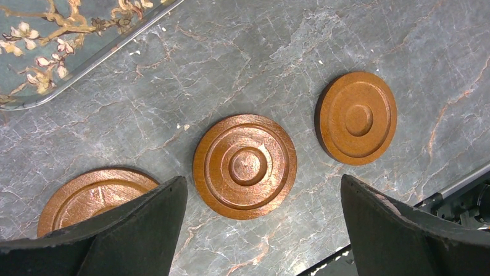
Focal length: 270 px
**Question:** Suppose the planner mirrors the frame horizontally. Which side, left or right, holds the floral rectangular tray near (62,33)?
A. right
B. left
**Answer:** A. right

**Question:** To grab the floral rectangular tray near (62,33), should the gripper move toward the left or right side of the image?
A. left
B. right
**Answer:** A. left

